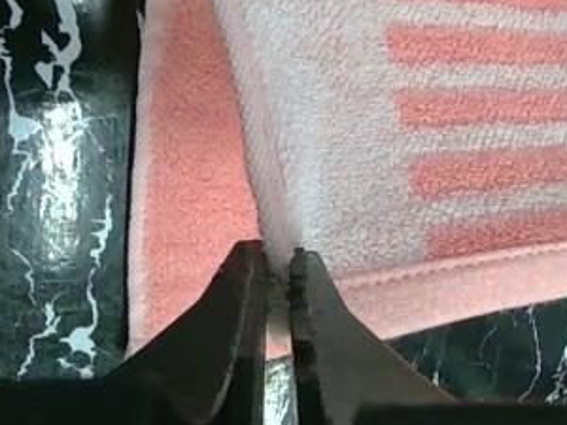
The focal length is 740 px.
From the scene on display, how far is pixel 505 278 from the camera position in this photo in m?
0.183

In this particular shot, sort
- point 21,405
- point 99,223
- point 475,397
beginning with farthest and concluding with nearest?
point 99,223 → point 475,397 → point 21,405

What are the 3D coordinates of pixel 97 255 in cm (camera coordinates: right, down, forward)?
(-5.3, 1.2, 21.3)

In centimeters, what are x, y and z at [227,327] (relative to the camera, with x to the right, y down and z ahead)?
(-0.8, 1.6, 10.3)

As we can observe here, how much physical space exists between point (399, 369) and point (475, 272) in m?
0.094

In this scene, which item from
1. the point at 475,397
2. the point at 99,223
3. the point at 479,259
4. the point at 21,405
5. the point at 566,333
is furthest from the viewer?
the point at 566,333

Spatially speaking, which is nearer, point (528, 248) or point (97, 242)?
point (528, 248)

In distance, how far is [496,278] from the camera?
0.182m

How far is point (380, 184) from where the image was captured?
0.168 metres

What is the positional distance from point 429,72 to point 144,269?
10.1 centimetres

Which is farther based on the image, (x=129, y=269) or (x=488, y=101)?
(x=129, y=269)

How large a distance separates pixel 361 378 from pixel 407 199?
0.089 meters

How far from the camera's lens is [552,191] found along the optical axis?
191mm

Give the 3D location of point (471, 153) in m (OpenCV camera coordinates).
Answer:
(0.046, -0.014, 0.180)

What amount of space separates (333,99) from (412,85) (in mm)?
23

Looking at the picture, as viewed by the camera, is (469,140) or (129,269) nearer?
(469,140)

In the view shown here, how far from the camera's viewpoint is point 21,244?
0.201 meters

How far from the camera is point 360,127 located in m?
0.165

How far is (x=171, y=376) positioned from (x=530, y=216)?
0.128 m

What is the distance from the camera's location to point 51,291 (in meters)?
0.212

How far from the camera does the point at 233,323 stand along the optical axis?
0.100m

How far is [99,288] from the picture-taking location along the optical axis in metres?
0.218

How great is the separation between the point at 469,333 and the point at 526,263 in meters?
0.122
